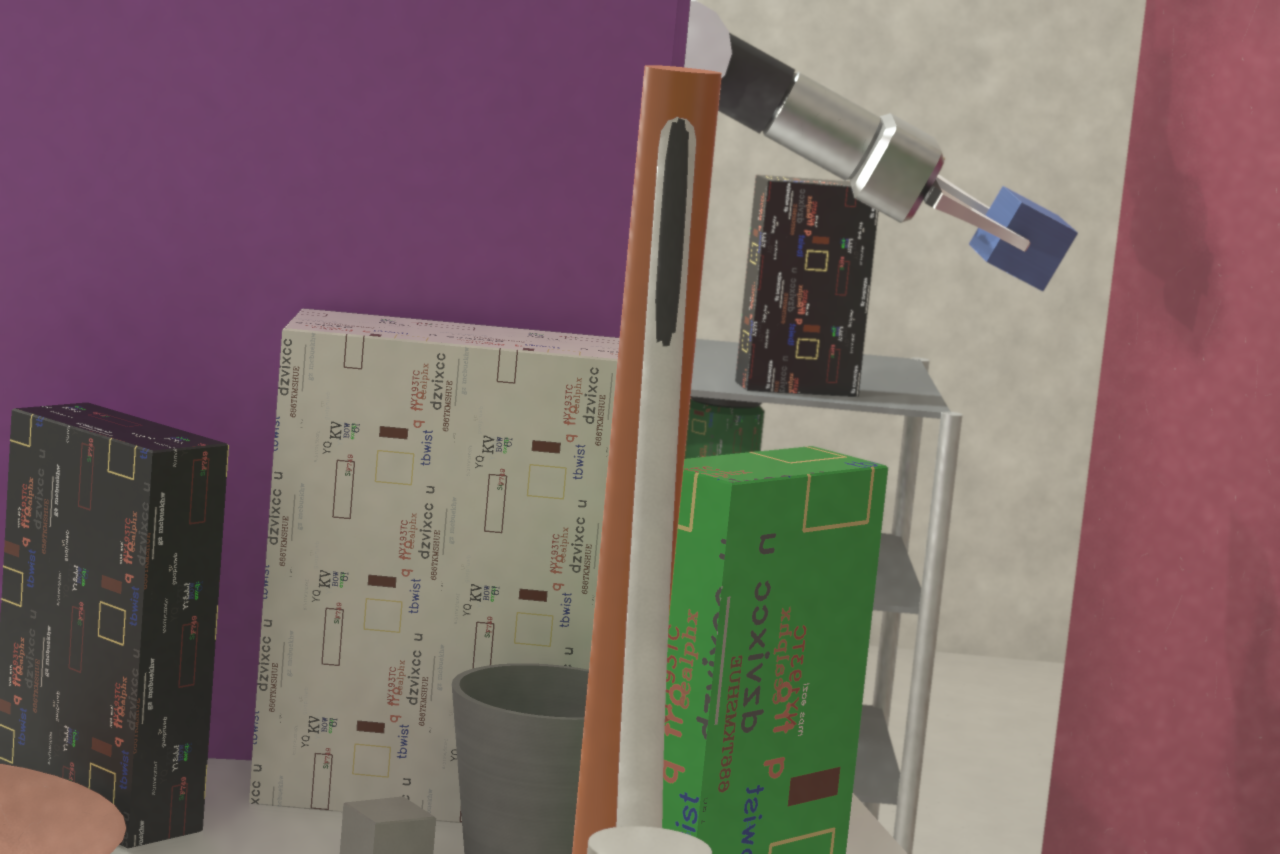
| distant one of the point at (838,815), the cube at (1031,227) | the cube at (1031,227) |
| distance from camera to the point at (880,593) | 2315 millimeters |
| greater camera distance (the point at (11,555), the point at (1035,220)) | the point at (1035,220) |
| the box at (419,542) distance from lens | 1167 millimeters |
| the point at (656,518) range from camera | 716 millimeters |
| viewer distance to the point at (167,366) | 1210 millimeters |
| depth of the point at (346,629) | 1174 millimeters |
